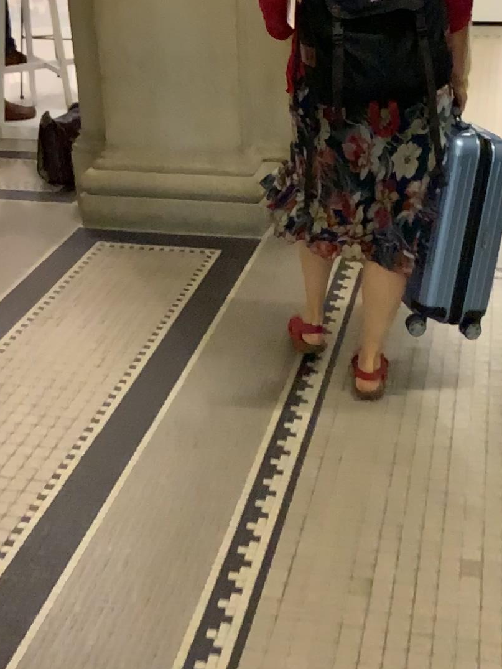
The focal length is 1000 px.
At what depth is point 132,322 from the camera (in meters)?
3.16

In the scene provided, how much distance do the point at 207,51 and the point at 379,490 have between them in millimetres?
1872

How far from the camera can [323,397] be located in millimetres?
2731

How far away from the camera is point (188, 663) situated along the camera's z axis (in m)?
1.91

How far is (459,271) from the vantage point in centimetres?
249

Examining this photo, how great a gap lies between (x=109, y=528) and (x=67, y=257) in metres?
1.59

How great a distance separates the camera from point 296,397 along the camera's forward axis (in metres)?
2.74

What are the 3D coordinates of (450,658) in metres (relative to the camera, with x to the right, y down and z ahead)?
(0.37, 0.60, 1.89)

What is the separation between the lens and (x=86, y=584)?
2.12m

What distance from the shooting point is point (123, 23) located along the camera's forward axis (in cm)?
354

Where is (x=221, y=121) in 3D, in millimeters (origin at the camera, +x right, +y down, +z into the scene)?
(-110, -785, 3657)

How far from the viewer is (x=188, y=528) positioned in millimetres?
2267

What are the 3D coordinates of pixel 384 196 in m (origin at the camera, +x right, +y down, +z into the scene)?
(0.32, -0.33, 2.38)

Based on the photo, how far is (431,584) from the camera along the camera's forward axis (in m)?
2.07
